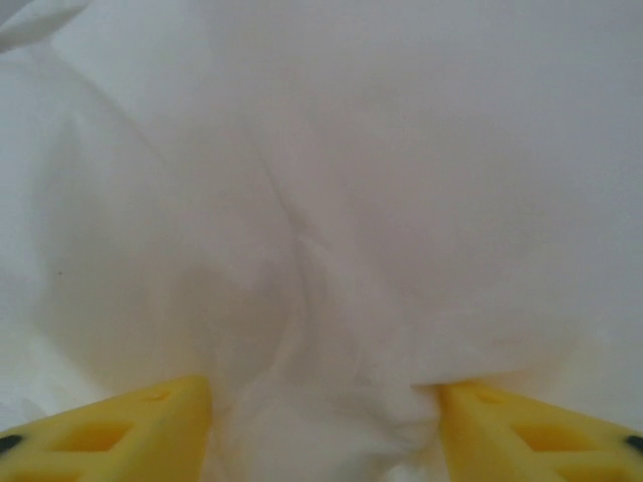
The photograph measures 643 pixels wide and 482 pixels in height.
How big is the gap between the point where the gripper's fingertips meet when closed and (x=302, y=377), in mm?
15

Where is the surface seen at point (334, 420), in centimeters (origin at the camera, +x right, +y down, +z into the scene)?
(0.3, 3.8, 8.4)

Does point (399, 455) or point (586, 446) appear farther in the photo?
point (399, 455)

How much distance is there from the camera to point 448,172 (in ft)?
0.239

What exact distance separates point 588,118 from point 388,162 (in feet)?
0.125

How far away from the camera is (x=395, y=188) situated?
73 mm

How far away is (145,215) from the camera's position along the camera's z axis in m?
0.075

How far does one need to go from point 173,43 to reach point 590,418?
0.103 metres

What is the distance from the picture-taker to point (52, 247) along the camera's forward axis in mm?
82

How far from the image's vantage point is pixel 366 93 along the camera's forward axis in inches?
2.94

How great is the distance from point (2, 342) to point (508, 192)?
4.22 inches

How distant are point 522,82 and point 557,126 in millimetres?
10

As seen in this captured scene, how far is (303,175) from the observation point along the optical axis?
0.072m

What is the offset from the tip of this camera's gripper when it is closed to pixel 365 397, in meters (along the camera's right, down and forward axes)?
(0.008, -0.005, -0.013)

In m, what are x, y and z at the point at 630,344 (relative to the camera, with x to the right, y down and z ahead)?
(0.059, 0.019, 0.074)

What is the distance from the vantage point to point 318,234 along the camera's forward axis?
75mm

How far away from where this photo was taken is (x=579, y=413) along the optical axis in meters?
0.074

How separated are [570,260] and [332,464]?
6.2 centimetres

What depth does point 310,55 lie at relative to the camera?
0.243 ft

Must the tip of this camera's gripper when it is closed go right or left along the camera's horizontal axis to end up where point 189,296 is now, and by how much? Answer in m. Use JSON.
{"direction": "left", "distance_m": 0.027}

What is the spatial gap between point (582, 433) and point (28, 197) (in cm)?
11.2

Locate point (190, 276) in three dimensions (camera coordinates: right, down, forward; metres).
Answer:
(-0.026, 0.007, 0.079)
